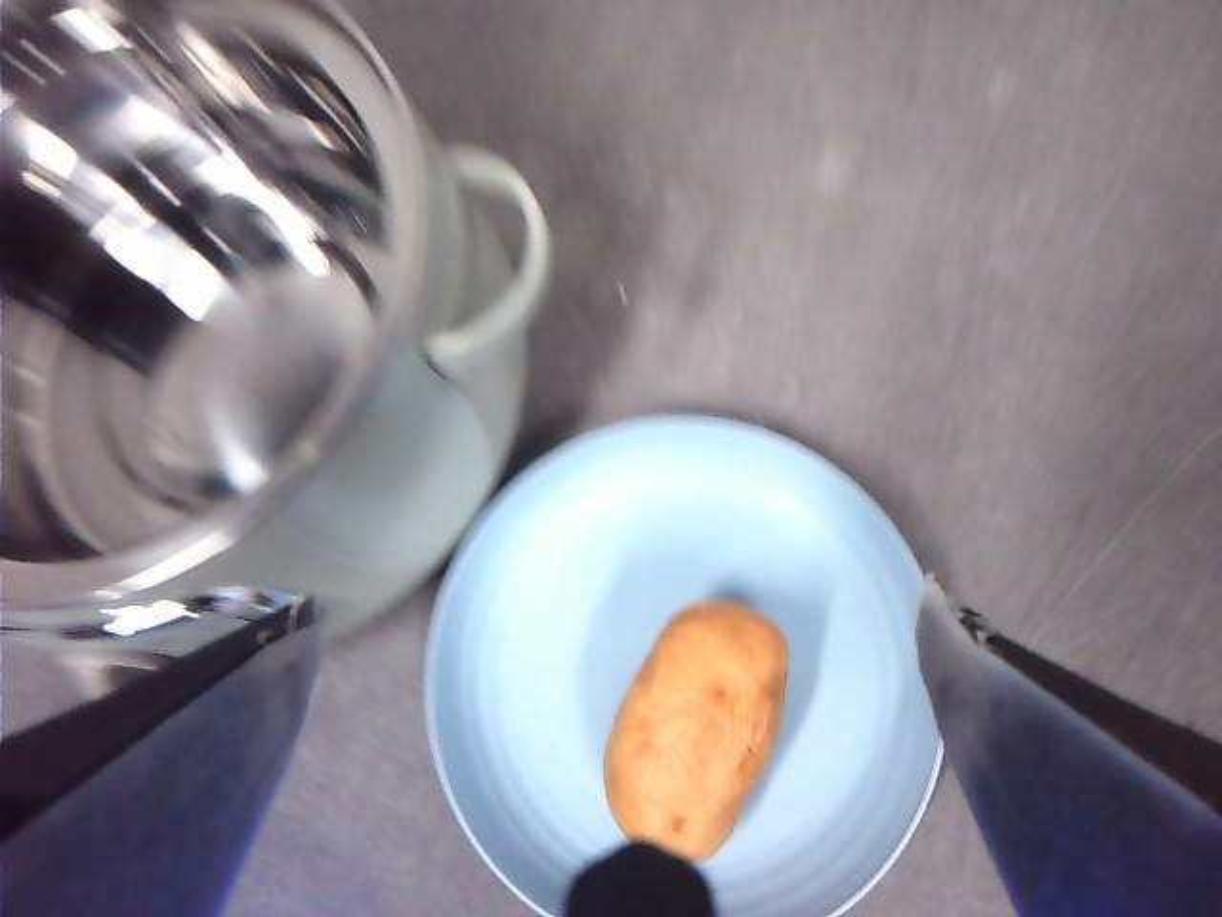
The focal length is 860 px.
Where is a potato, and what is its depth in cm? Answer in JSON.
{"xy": [697, 726], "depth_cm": 29.5}
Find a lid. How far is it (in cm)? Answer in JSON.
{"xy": [174, 308], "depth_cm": 39.8}
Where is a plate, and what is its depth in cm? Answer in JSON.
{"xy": [575, 575], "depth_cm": 37.0}
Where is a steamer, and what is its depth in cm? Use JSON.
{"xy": [430, 480], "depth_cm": 31.6}
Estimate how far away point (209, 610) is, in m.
0.281
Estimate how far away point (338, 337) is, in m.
0.391
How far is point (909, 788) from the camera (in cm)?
9.2
